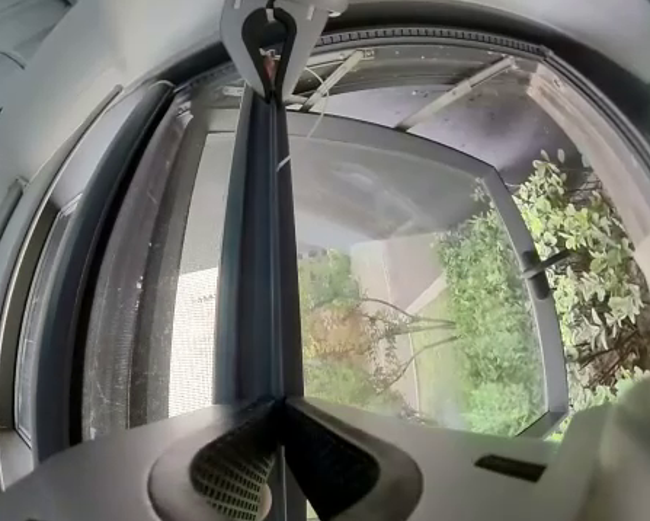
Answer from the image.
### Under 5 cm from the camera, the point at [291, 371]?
nope

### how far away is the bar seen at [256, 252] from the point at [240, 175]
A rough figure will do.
6 cm

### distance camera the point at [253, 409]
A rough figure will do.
8 cm

